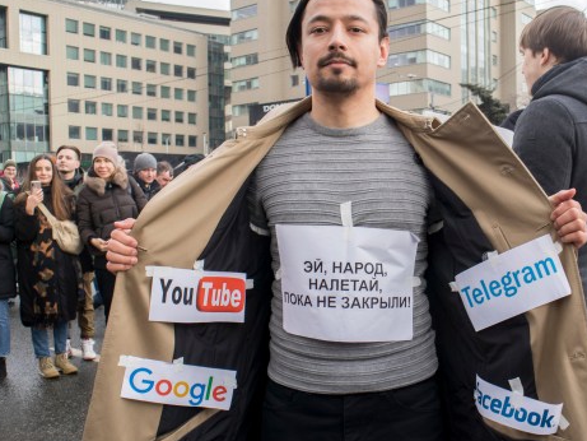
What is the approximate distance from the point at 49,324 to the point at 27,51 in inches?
3292

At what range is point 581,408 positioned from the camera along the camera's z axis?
1712mm

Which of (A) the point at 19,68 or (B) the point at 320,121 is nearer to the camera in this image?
(B) the point at 320,121

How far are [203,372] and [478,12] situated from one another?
260 feet

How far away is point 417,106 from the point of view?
217 ft

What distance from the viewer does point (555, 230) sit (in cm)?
177

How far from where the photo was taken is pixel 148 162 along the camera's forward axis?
373 inches

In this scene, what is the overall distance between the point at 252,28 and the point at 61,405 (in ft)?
261

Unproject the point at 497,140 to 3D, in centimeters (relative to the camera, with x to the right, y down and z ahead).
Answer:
(57, -22, 183)

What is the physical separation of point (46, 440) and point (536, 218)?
405cm

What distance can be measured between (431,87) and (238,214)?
2681 inches

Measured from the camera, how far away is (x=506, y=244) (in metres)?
1.84

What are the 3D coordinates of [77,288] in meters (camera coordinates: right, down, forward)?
(-2.09, 0.67, 6.79)

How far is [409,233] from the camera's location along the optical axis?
1897 millimetres

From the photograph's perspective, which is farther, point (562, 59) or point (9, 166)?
point (9, 166)

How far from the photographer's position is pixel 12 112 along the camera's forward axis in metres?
81.0

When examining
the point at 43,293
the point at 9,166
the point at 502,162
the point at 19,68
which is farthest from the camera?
the point at 19,68

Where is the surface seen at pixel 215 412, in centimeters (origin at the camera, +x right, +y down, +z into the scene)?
(-23, 58, 204)

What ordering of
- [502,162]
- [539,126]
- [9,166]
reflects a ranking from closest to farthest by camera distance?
[502,162]
[539,126]
[9,166]

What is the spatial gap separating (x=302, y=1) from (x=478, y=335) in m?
1.16

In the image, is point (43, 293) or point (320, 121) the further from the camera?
point (43, 293)

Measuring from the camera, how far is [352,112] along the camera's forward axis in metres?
1.99

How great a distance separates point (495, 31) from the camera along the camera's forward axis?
7859 cm
